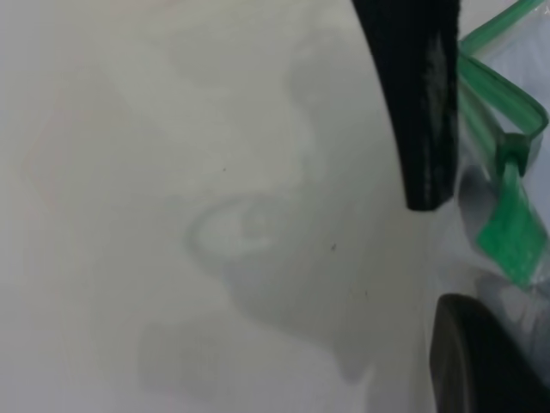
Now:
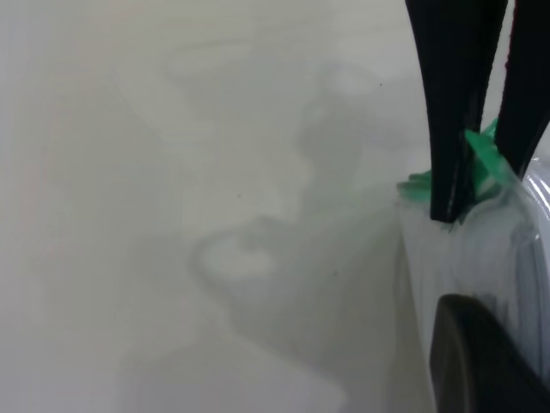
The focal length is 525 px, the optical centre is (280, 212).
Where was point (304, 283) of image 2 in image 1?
[296, 264]
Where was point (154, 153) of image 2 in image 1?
[124, 134]
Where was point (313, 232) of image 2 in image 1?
[302, 206]
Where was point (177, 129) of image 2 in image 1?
[147, 104]
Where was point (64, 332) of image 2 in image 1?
[42, 344]
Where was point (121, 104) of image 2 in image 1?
[84, 83]
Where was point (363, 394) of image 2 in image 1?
[369, 382]
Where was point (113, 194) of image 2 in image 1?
[83, 185]
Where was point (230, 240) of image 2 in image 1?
[213, 224]
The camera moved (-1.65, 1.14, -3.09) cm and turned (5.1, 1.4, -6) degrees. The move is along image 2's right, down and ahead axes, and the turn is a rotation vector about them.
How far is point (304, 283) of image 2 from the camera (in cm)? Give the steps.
Match in image 1: (296, 264)
Lens distortion: small
With the camera's turn undone = (296, 264) rotated by (-5.1, -1.4, 6) degrees = (275, 312)
Parallax in x = 275 − 304 = -29 px
Pixels from centre = 275 − 280 = -5 px
Depth = (focal length × move right − pixels from centre × move ahead) / parallax = (525 × (-1.65) − (-5) × (-3.09)) / (-29) = (-866.25 − 15.45) / (-29) = -881.7 / (-29) = 30.4 cm
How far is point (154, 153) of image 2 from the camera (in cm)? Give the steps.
Match in image 1: (124, 134)
Lens distortion: small
With the camera's turn undone = (124, 134) rotated by (-5.1, -1.4, 6) degrees = (118, 164)
Parallax in x = 118 − 154 = -36 px
Pixels from centre = 118 − 280 = -162 px
Depth = (focal length × move right − pixels from centre × move ahead) / parallax = (525 × (-1.65) − (-162) × (-3.09)) / (-36) = (-866.25 − 500.58) / (-36) = -1366.83 / (-36) = 38.0 cm
